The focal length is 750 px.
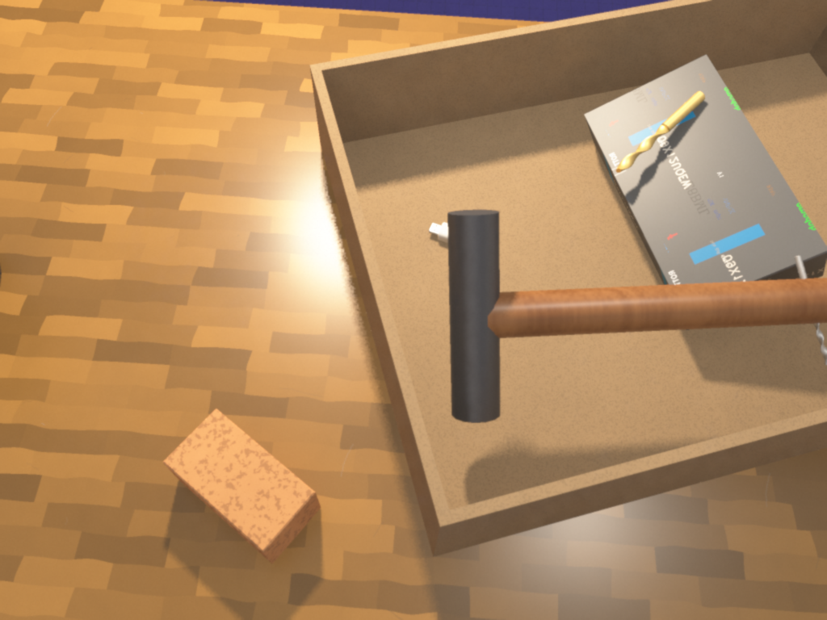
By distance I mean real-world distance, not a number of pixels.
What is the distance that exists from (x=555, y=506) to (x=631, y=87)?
347 mm

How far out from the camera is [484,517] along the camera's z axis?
35.4cm

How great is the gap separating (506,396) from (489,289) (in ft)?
0.310

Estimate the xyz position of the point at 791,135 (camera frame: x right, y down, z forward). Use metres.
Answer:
(0.279, -0.129, 0.555)

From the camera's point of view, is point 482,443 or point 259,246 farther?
point 259,246

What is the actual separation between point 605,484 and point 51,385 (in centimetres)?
32.6

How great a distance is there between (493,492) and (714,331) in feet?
0.584

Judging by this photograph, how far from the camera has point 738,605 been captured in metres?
0.401

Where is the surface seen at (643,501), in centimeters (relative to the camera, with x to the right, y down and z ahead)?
(13.0, 10.9, 42.7)

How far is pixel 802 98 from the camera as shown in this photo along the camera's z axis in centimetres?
57.3

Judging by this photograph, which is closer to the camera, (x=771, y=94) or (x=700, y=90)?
(x=700, y=90)

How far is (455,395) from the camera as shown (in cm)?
40.1

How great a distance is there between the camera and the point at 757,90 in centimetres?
57.5

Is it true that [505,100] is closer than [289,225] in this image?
No

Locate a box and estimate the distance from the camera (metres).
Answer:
(244, 484), 0.392 metres

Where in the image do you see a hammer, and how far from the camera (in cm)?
(584, 310), 38.9 cm

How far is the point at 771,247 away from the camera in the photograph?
17.17 inches

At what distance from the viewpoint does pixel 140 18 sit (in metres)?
0.603

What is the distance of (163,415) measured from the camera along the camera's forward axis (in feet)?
1.461
